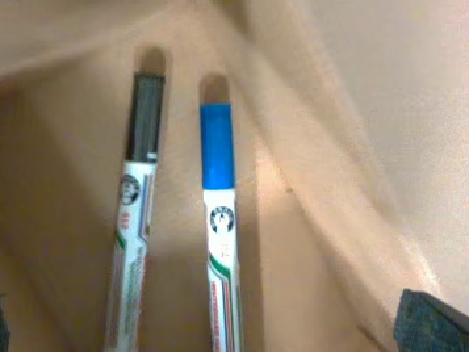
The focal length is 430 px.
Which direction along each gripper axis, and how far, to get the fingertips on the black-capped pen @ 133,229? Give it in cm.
3.3 centimetres to the left, then 3.9 centimetres down, then 8.8 centimetres forward
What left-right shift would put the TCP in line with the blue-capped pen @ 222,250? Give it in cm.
0.8 centimetres to the right
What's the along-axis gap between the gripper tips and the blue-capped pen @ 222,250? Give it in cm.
8.7 centimetres
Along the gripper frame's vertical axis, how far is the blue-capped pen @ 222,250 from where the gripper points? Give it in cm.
4.9 centimetres down
